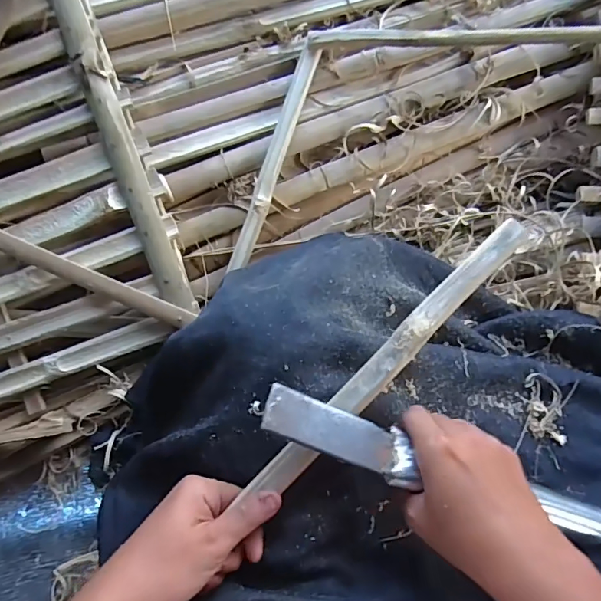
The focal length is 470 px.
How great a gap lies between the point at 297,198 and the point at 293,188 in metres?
0.012

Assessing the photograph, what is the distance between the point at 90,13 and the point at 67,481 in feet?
1.746

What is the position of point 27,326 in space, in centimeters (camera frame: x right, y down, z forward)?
(-31.3, 2.9, 53.9)

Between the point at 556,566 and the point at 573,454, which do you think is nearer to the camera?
the point at 556,566

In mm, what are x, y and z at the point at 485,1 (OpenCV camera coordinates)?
(210, -339, 532)

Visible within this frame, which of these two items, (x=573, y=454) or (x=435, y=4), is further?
(x=435, y=4)

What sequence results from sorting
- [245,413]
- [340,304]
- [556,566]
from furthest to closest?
[340,304] → [245,413] → [556,566]

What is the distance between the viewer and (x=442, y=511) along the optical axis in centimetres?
29.7

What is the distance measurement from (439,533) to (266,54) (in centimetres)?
51.4

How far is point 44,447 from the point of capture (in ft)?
1.787

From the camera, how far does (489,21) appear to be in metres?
0.540

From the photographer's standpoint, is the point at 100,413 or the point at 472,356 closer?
the point at 472,356

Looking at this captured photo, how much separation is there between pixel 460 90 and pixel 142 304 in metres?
0.428

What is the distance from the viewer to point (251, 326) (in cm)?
36.2

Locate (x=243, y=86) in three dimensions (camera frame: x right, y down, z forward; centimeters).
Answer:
(-6.6, -24.9, 54.6)

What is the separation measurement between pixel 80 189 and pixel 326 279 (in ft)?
1.117

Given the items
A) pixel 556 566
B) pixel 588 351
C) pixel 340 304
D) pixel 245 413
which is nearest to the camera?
pixel 556 566

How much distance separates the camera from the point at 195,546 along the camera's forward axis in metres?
0.305

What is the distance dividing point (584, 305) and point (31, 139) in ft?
2.057

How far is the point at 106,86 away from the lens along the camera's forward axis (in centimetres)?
51.0

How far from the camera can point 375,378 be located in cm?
34.0

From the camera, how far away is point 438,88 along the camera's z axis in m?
0.529

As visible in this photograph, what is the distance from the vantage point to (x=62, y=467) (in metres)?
0.552
